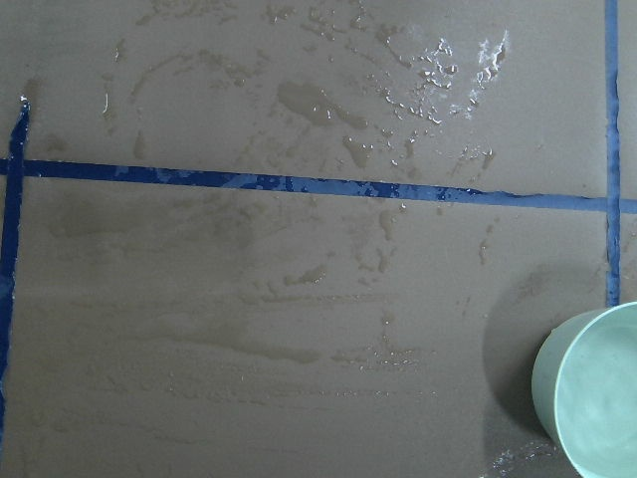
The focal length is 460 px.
Estimate the camera's range to the spot at pixel (291, 385). (Unit: inches)
Roughly 12 in.

Estimate the camera's range to the spot at pixel (438, 415). (Unit: inches)
Roughly 12 in.

Estimate the camera's range to the spot at pixel (506, 418). (Unit: inches)
Roughly 12 in.

